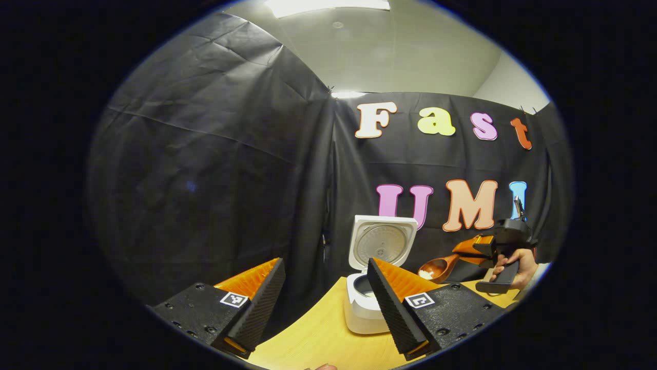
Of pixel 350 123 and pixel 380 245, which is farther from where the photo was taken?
pixel 350 123

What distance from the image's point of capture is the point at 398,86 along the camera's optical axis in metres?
1.059

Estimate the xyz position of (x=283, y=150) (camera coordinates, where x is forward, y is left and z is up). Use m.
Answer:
(0.609, 0.174, 0.164)

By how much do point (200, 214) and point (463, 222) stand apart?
1077mm

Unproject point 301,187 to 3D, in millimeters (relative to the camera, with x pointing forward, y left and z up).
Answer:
(782, 128, -3)

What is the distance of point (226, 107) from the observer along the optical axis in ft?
1.116

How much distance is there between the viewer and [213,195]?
13.41 inches

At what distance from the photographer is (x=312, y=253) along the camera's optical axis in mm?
813

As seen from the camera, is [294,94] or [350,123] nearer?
[294,94]

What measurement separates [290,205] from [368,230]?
35.2 centimetres

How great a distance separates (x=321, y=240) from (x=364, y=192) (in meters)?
0.405

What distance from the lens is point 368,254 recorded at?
0.512 m

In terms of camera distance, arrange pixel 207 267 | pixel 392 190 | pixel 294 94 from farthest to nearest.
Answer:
pixel 392 190 > pixel 294 94 > pixel 207 267

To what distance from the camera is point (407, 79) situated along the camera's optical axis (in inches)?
40.05

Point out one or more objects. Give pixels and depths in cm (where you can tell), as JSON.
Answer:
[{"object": "wooden worktop", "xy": [313, 338]}, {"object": "open rice cooker", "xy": [366, 303], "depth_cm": 27.5}]

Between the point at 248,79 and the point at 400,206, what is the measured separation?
94.9 cm

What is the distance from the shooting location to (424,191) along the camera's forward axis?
76.7 centimetres

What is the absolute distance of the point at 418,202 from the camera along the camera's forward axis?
0.777m
